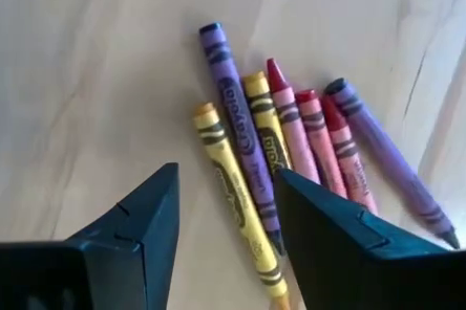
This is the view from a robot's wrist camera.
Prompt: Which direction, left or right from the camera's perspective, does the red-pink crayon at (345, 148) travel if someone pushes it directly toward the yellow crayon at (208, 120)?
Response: left

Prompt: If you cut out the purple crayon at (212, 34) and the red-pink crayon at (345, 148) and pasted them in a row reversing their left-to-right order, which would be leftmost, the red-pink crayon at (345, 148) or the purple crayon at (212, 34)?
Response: the red-pink crayon

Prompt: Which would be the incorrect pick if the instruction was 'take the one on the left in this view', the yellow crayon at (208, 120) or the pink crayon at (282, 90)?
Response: the pink crayon

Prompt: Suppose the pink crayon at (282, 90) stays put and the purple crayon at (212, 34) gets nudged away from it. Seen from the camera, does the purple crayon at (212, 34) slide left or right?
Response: left

